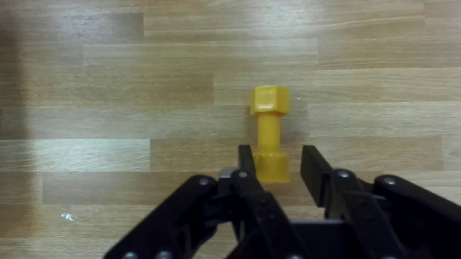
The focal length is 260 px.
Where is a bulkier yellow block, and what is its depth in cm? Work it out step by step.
Position in the image: (269, 105)
Opposite edges: (269, 85), (270, 182)
Span in pixels = √((270 − 269)² + (182 − 85)²) = 97 px
Physical span ≈ 6.6 cm
Depth = focal length × physical span / span in pixels = 260 × 6.6 / 97 = 17.7 cm
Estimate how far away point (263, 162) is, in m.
0.18
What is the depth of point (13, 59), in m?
0.23
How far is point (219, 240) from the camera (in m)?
0.21
